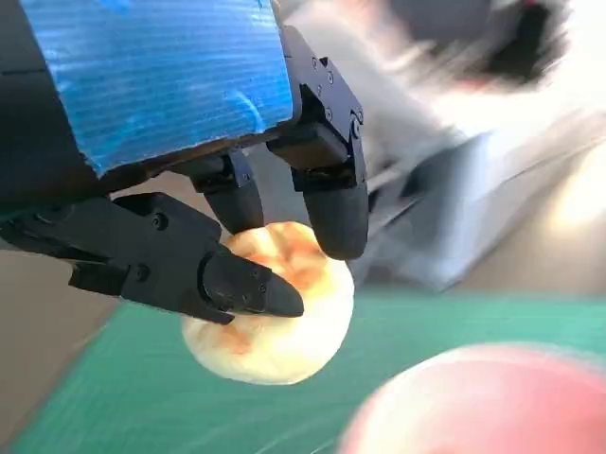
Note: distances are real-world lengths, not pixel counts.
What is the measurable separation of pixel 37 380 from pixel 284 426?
0.725ft

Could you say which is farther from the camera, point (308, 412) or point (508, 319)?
point (508, 319)

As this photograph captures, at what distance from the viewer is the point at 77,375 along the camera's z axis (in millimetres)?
329

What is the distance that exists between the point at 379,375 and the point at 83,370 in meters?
0.270

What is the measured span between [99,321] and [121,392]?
4.36 inches

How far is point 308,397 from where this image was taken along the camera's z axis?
0.317 m

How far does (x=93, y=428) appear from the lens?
0.282 m

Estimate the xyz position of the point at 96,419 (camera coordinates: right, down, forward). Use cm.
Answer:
(-16.2, 15.0, 29.0)

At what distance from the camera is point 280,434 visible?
28.4cm

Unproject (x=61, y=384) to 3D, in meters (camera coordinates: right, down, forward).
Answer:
(-0.209, 0.135, 0.319)

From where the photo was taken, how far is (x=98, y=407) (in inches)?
11.80

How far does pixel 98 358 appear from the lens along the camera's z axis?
347mm

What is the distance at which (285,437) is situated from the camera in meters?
0.282

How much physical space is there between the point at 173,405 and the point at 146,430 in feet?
0.090

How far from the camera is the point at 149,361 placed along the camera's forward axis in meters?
0.347
